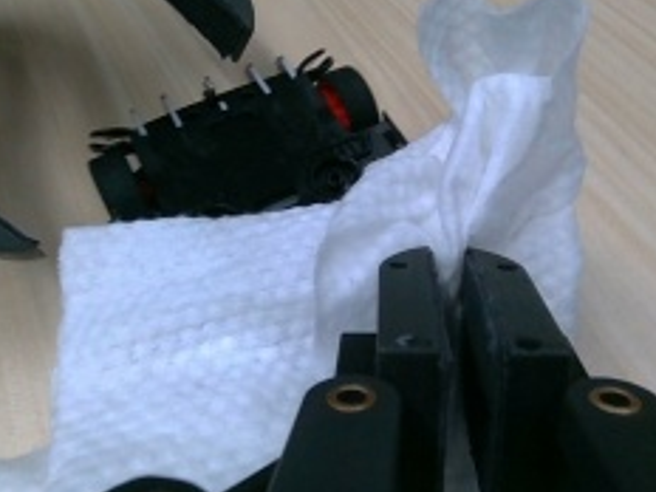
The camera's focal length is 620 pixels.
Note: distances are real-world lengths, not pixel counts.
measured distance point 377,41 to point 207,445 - 16.7 cm
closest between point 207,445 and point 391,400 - Point 391,400
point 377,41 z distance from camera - 22.0 cm
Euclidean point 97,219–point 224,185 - 4.3 cm
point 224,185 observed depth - 16.7 cm
